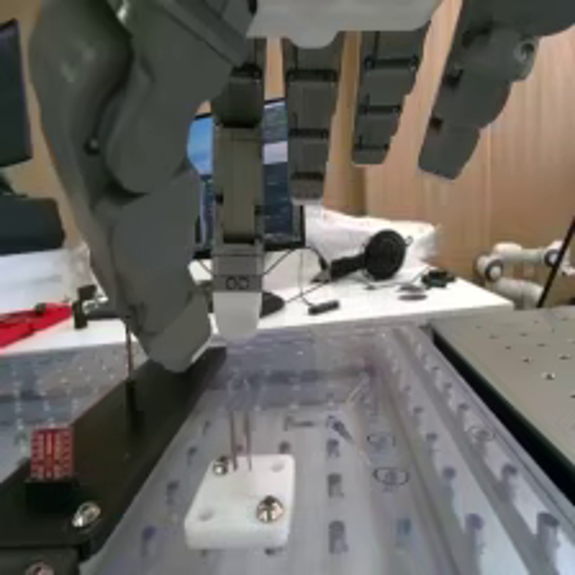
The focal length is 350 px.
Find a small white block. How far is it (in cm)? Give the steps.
Location: (240, 504)
Edges: (193, 501), (293, 501)
Apparent size = 293 − 193 = 100 px
True size ≈ 4.1 cm
Distance = focal length × true size / apparent size = 350 × 4.1 / 100 = 14.3 cm
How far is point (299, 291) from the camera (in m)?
0.917
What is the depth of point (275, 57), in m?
2.574
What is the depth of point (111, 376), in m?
0.307
